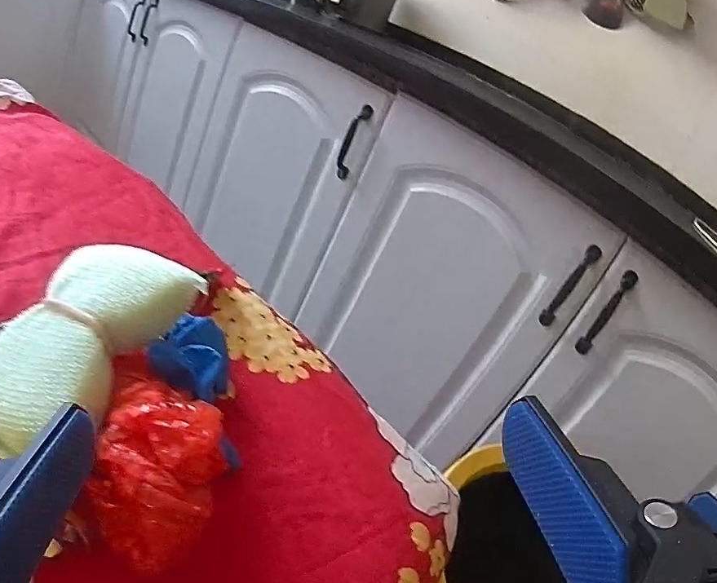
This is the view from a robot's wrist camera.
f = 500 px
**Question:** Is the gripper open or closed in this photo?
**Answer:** Open

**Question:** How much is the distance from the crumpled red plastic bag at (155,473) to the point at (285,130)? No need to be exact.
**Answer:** 31 inches

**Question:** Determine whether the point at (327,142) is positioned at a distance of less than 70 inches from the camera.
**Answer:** yes

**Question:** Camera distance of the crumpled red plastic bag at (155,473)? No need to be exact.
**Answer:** 7 inches

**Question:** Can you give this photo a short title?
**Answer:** Gripper in a Kitchen

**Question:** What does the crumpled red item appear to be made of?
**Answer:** It seems to be made of thin, shiny plastic.

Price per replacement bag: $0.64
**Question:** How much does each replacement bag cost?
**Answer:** Each replacement bag costs $0.64.

